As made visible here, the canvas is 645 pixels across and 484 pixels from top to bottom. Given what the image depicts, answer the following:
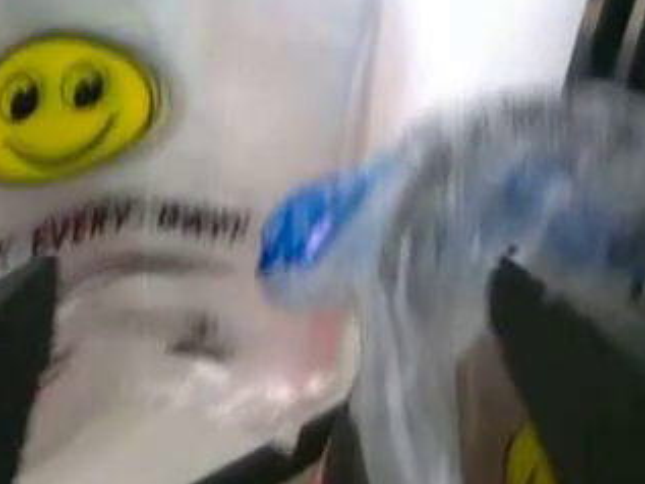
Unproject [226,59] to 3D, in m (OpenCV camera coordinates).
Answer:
(-0.052, -0.073, 0.356)

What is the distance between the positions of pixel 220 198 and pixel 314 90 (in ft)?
0.242

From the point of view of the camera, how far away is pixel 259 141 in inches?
14.82

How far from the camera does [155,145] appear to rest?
37.4 cm

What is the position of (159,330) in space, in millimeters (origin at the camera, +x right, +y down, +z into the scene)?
(-106, 44, 421)

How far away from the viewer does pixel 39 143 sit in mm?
335

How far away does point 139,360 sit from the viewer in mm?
426

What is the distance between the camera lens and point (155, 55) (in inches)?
13.82

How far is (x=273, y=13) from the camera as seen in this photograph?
1.135 ft

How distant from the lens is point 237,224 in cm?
39.6

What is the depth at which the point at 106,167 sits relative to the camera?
14.44 inches

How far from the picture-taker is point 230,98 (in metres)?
0.366

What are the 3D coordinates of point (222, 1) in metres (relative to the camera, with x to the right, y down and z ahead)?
(-0.052, -0.093, 0.343)
